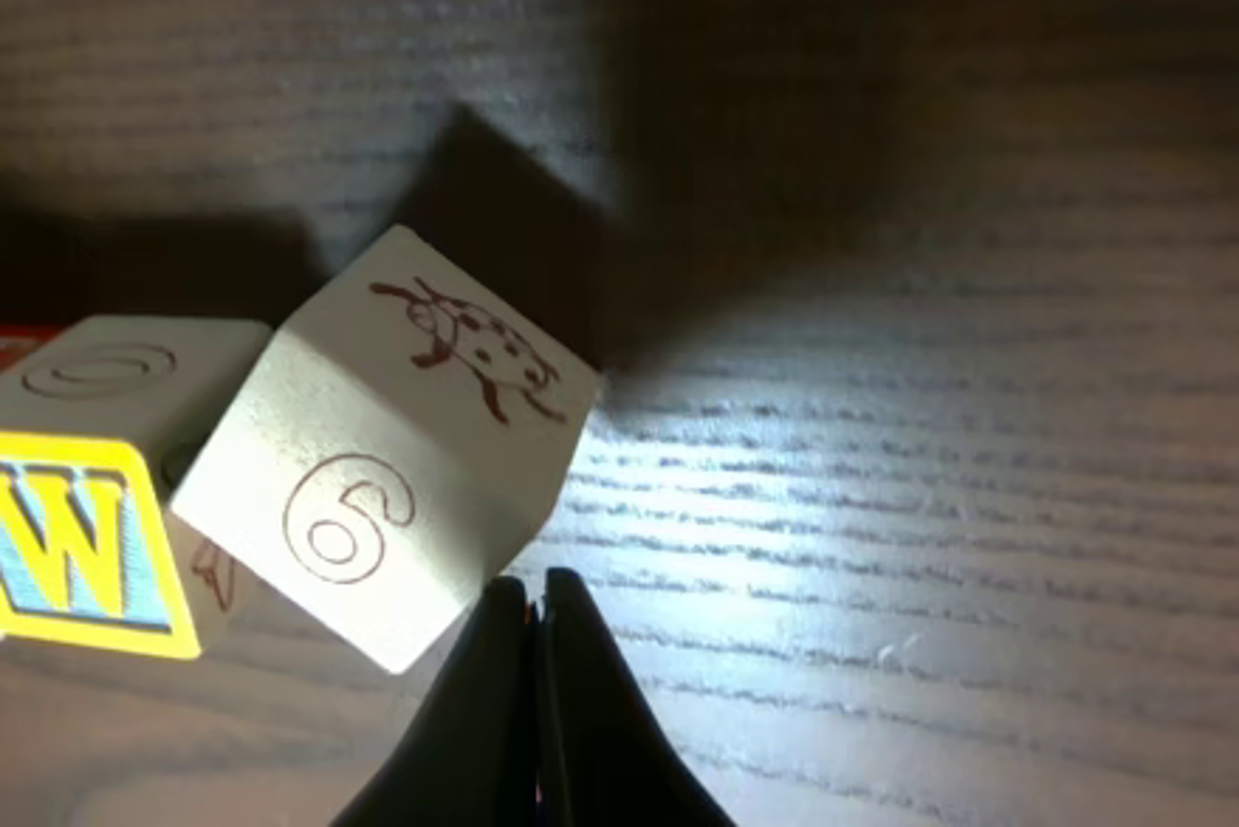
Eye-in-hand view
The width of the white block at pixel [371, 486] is 1.2 in.
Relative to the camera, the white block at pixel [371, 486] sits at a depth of 3.5 in.
